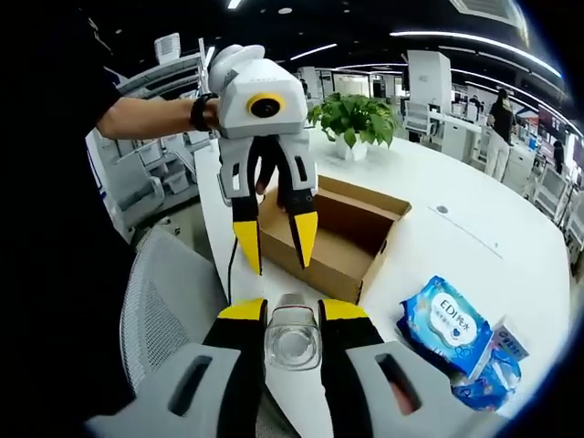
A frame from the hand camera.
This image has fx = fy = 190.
Between pixel (183,327) and the open cardboard shoe box seen at (351,233), the lens is nearest to pixel (183,327).
The open cardboard shoe box seen at (351,233) and the potted plant seen at (356,119) sit about 47 centimeters from each other.
The photo places the potted plant seen at (356,119) at a depth of 63 centimeters.
The segment joining pixel (261,101) and pixel (159,267) has a length of 29 centimeters.
Subtracting the depth of pixel (261,101) from that of pixel (159,267) gives 13 centimeters.
Measured in 3D, the distance from pixel (196,136) to pixel (183,327) is 235 centimeters.
The estimated depth of pixel (196,136) from the camera is 202 centimeters.
From pixel (429,300) to pixel (241,163) it is 32 centimeters.
